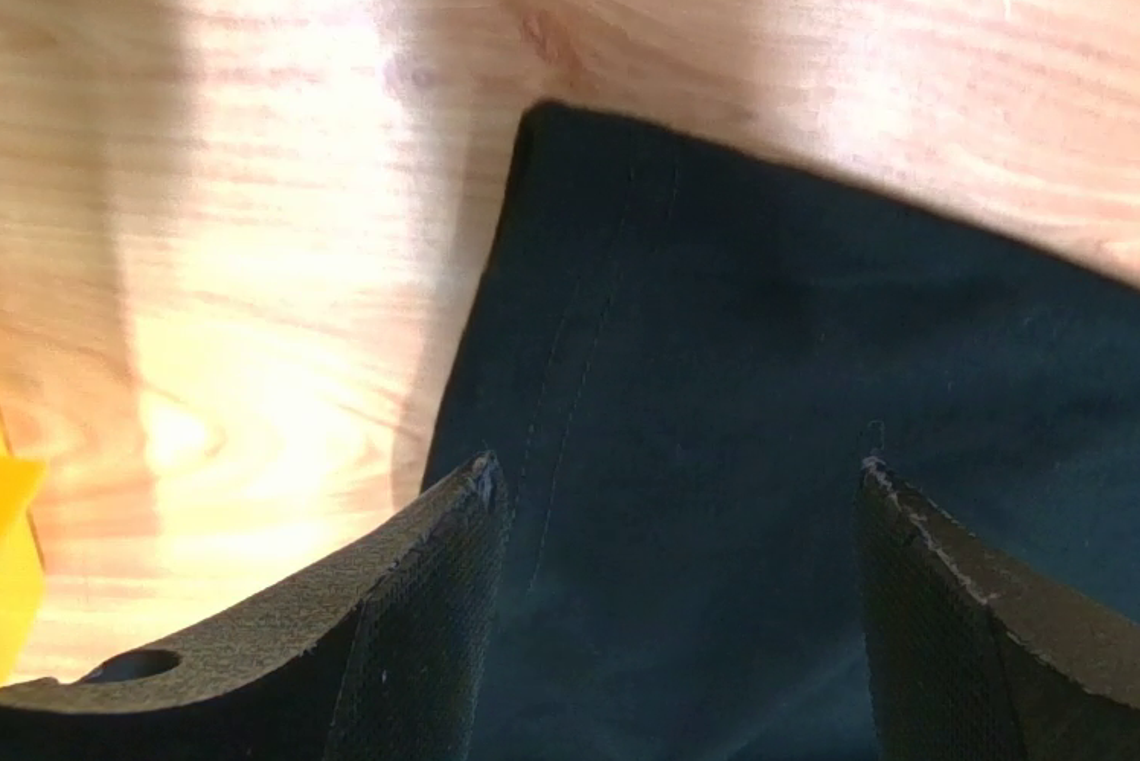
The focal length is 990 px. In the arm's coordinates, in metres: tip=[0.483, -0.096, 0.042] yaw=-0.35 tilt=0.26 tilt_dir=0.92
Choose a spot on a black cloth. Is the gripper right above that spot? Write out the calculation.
Black cloth: pixel (746, 327)
Spot straight below the gripper: (665, 365)
Gap right in the picture ≈ 0.014 m
Gap up in the picture ≈ 0.008 m
Picture right, in the arm's axes = (cos(yaw), sin(yaw)) = (cos(-0.35), sin(-0.35)) = (0.939, -0.343)
Picture up, in the arm's axes = (-sin(yaw), cos(yaw)) = (0.343, 0.939)
Move = gap right × picture right + gap up × picture up = 0.014 × (0.939, -0.343) + 0.008 × (0.343, 0.939) = (0.016, 0.003) m
New position = tip + move = (0.483, -0.096) + (0.016, 0.003) = (0.499, -0.093) m
Distance to move = √(0.016² + 0.003²) = 0.016 m
Lined up (within 0.02 m)? 0.016 < 0.02, so yes
